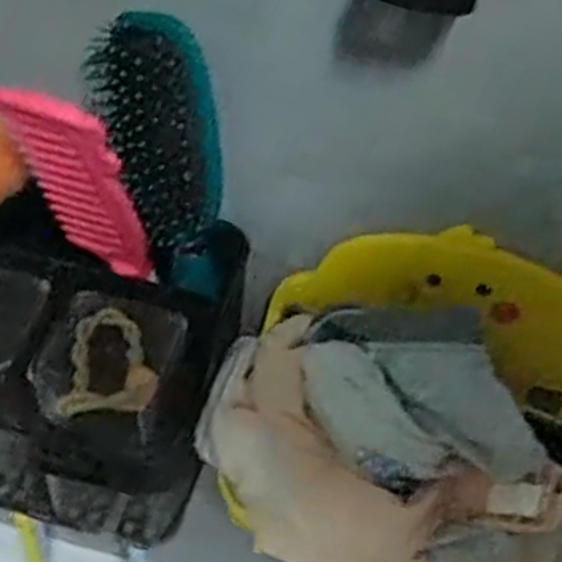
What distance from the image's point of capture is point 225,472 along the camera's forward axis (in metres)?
0.454

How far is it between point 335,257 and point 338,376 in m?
0.085

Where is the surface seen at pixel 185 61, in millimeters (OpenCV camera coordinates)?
(-42, -97, 418)

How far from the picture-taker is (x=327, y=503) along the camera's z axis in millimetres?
445

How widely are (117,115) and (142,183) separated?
3.6 cm

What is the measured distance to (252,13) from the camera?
1.596ft

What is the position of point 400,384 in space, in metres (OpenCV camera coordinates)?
(0.053, 0.046, 0.435)

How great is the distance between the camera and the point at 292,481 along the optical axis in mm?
444

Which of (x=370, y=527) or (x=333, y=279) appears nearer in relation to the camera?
(x=370, y=527)

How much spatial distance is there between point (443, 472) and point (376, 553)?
52 millimetres

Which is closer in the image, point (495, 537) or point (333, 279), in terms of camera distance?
point (495, 537)

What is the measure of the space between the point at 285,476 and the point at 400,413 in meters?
0.061

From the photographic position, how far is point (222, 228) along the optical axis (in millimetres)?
472

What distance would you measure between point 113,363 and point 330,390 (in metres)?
0.097

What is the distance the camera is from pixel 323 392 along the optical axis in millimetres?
433

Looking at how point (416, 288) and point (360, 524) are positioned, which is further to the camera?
point (416, 288)

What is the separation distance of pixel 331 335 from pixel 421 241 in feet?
0.228

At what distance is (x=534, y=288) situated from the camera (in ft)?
1.584

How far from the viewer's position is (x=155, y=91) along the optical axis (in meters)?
0.424

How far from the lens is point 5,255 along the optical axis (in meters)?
0.478

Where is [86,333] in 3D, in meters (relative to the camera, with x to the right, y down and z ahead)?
(-0.089, 0.024, 0.436)
